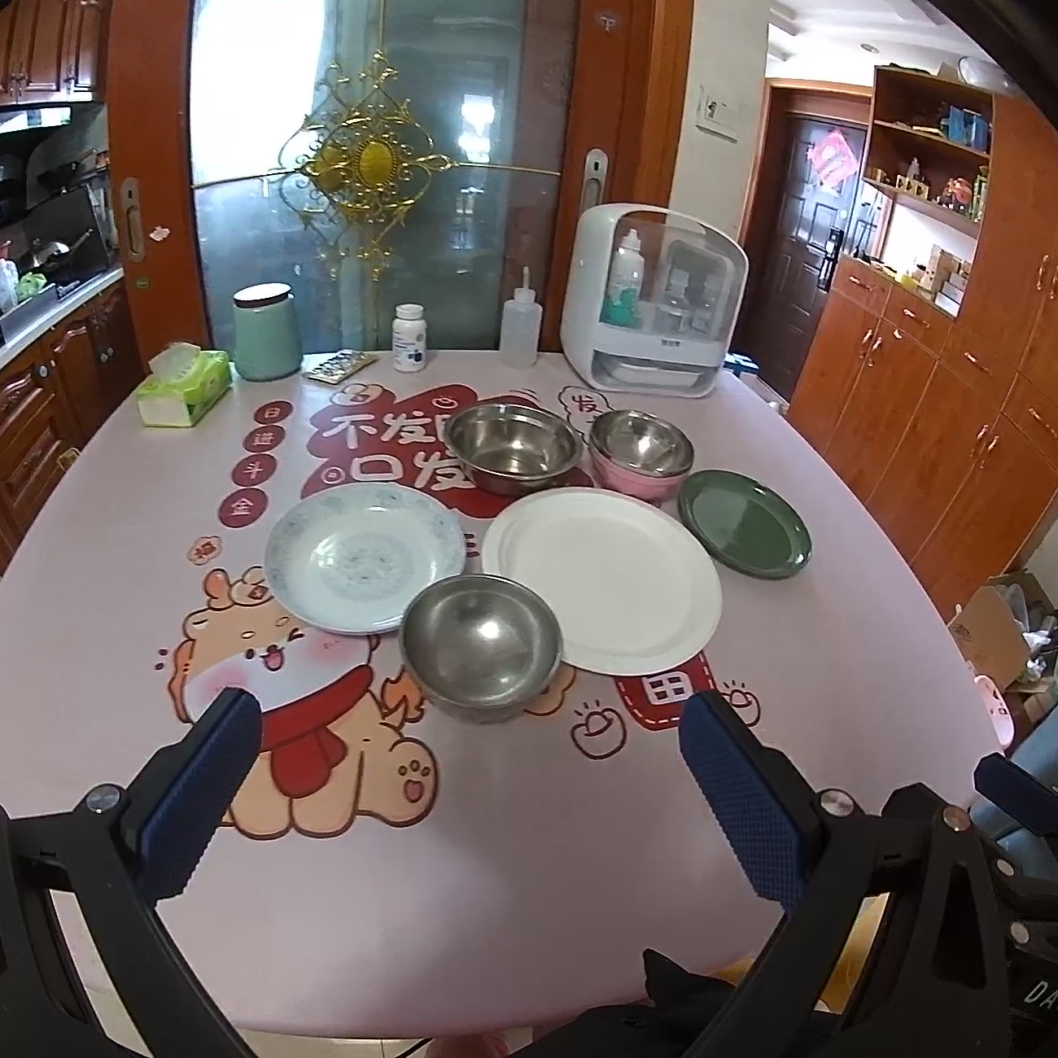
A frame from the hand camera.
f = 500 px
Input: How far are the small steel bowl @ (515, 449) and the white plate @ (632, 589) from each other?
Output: 23 cm or so.
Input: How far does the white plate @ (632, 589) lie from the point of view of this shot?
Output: It's about 45 cm away.
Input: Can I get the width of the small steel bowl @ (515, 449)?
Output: It's about 14 cm across.
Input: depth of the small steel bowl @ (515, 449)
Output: It's 58 cm away.
